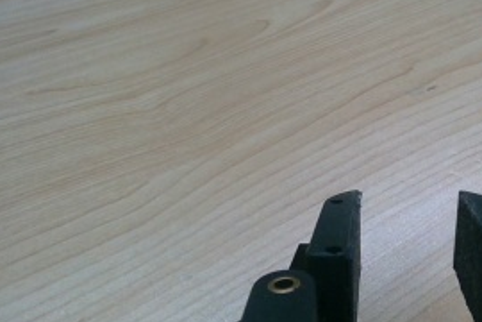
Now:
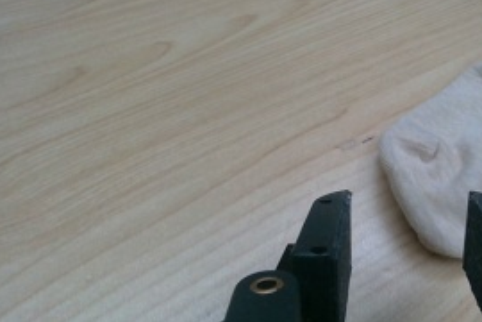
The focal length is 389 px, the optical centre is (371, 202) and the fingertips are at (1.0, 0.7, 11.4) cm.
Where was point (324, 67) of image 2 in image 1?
[391, 37]
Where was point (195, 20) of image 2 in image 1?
[284, 4]
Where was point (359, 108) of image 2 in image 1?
[422, 66]
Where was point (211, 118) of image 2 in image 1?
[307, 74]
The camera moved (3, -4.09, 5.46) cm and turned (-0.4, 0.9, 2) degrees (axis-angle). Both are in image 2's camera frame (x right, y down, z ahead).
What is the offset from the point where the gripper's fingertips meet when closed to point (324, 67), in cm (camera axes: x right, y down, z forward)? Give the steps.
In image 1: (391, 37)
Lens distortion: small
With the camera's turn undone = (391, 37) rotated by (0.4, -0.9, -2) degrees = (379, 33)
Disparity in x = 379 - 324 = 55 px
Pixels from centre = 379 - 371 = 8 px
Depth = (focal length * move right - pixels from centre * move ahead) / disparity = (389 * 3 - 8 * 5.46) / 55 = (1167 - 43.68) / 55 = 1123.32 / 55 = 20.4 cm
Right of the camera = (x - centre x) * depth / focal length = (324 - 371) * 20.4 / 389 = -2.5 cm
Down from the camera = (y - centre y) * depth / focal length = (67 - 202) * 20.4 / 389 = -7.1 cm
Offset = (right, down, depth) - fingertips = (-2.5, -7.1, 20.4) - (1.0, 0.7, 11.4) = (-3.5, -7.8, 9.0) cm
Between the fingers? no
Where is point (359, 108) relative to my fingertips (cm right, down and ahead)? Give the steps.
In image 1: (422, 66)
Lens distortion: small
With the camera's turn undone = (422, 66) rotated by (0.4, -0.9, -2) degrees = (411, 62)
Disparity in x = 411 - 359 = 52 px
Pixels from centre = 411 - 371 = 40 px
Depth = (focal length * move right - pixels from centre * move ahead) / disparity = (389 * 3 - 40 * 5.46) / 52 = (1167 - 218.4) / 52 = 948.6 / 52 = 18.2 cm
Right of the camera = (x - centre x) * depth / focal length = (359 - 371) * 18.2 / 389 = -0.6 cm
Down from the camera = (y - centre y) * depth / focal length = (108 - 202) * 18.2 / 389 = -4.4 cm
Offset = (right, down, depth) - fingertips = (-0.6, -4.4, 18.2) - (1.0, 0.7, 11.4) = (-1.6, -5.1, 6.8) cm
Between the fingers? no
